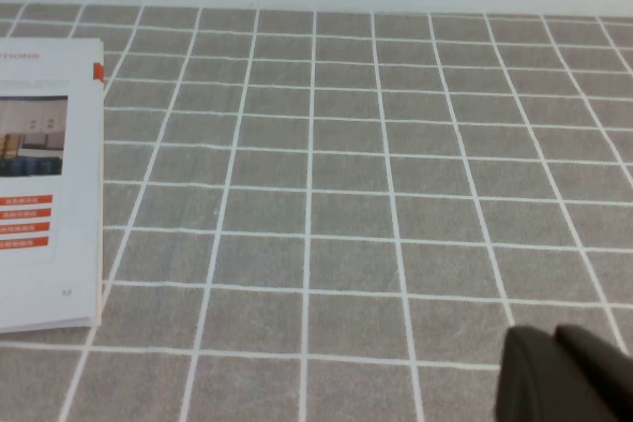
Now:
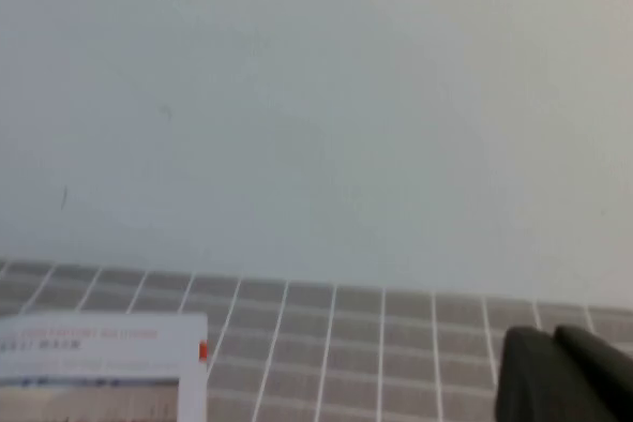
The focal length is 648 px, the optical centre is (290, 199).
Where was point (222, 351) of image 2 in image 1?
[123, 71]
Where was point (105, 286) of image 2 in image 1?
out of view
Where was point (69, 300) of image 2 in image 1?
out of view
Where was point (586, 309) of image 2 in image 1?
[543, 18]
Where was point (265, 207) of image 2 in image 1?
out of view
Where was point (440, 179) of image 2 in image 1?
out of view
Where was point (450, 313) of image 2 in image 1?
[391, 28]
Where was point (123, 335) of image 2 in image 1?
out of view
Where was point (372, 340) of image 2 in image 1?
[302, 55]
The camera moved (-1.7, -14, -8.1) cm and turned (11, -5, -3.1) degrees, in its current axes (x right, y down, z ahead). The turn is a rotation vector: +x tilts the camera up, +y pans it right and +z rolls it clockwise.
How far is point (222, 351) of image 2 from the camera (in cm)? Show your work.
In image 1: (123, 71)
Lens distortion: small
Corrected for the turn = (123, 71) rotated by (-11, 5, 3.1) degrees = (188, 191)
Parallax in y = 191 - 351 = -160 px
Pixels from centre = 191 - 199 = -8 px
Depth = (focal length * move down - pixels from centre * move ahead) / parallax = (648 * (-14) - (-8) * (-8.1)) / (-160) = (-9072 - 64.8) / (-160) = -9136.8 / (-160) = 57.1 cm
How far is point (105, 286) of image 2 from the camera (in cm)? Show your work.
In image 1: out of view, so can't triangulate
Estimated depth: about 65.0 cm
